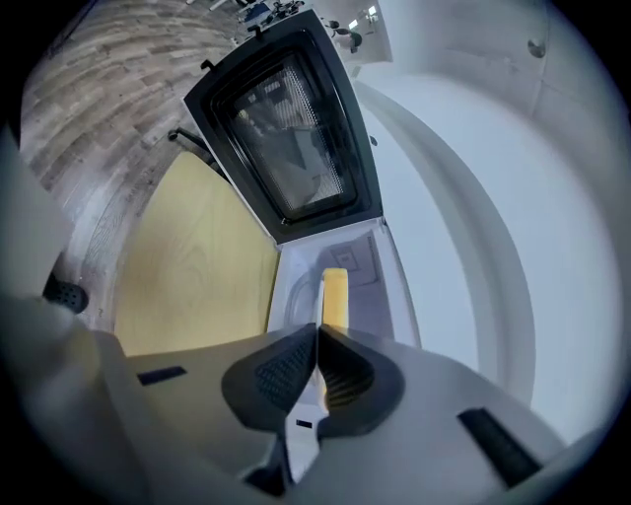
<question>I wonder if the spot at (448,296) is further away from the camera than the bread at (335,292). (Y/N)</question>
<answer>Y.</answer>
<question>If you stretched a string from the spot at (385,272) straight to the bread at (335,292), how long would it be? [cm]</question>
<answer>13.3 centimeters.</answer>
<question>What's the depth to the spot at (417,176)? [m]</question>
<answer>0.699 meters.</answer>
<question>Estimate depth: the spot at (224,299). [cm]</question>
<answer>20.4 centimeters.</answer>
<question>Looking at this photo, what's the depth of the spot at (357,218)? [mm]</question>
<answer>278 millimeters.</answer>
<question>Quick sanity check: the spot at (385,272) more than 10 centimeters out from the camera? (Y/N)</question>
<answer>Y.</answer>
